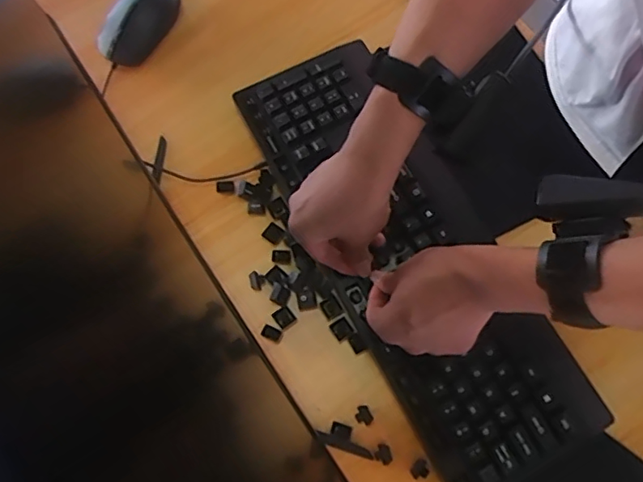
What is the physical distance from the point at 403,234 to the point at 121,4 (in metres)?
0.388

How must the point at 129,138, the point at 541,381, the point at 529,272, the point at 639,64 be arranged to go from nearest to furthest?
the point at 529,272, the point at 639,64, the point at 541,381, the point at 129,138

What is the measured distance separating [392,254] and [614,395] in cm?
22.9

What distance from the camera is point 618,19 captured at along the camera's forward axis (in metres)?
0.412

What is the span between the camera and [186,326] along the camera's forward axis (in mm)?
514

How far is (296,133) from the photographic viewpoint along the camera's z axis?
1.782 feet

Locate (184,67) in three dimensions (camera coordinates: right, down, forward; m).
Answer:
(-0.150, -0.189, 0.601)

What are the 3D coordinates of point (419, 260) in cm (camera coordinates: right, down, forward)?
(7.4, 1.4, 41.5)

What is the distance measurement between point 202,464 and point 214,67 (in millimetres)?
406

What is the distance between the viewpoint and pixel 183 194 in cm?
55.6

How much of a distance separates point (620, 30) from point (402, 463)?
0.383m

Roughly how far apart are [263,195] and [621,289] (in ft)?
1.111

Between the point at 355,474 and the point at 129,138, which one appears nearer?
the point at 355,474

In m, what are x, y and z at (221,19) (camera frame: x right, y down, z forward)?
(-0.112, -0.250, 0.620)

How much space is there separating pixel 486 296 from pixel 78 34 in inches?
20.70

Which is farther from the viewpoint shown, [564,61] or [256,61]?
[256,61]

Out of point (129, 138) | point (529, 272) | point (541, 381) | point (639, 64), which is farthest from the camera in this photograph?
point (129, 138)

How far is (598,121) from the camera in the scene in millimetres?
471

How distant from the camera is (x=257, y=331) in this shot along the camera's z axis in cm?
50.9

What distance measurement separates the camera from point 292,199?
1.505 feet

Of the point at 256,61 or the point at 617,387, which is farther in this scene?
the point at 256,61

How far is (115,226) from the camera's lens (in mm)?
540

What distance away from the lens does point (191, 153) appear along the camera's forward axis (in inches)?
22.74
